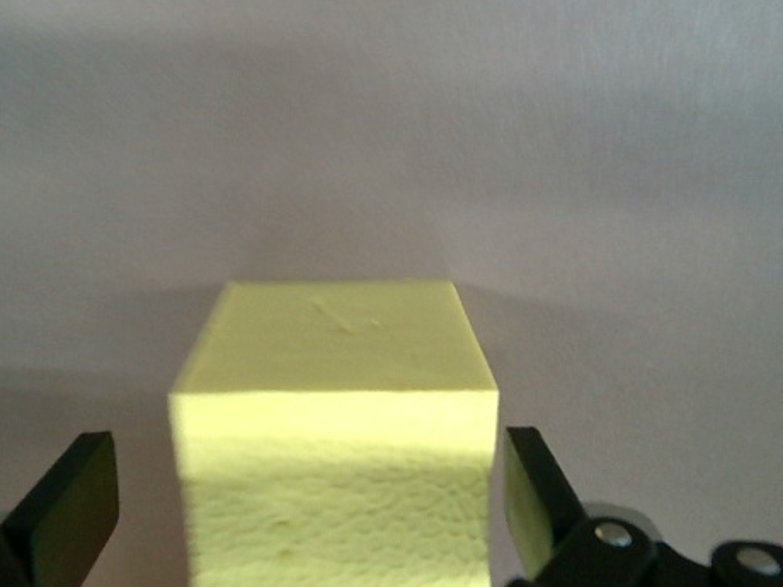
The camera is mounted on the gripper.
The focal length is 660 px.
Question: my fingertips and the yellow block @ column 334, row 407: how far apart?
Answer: It's 4.9 cm.

